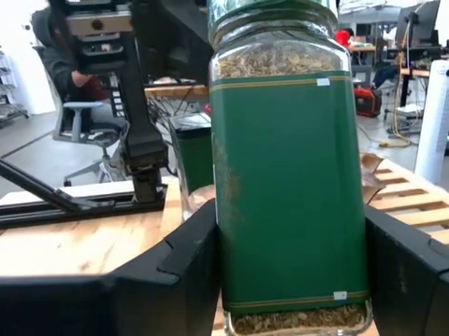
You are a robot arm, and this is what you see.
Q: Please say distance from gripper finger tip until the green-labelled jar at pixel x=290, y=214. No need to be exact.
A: 3 centimeters
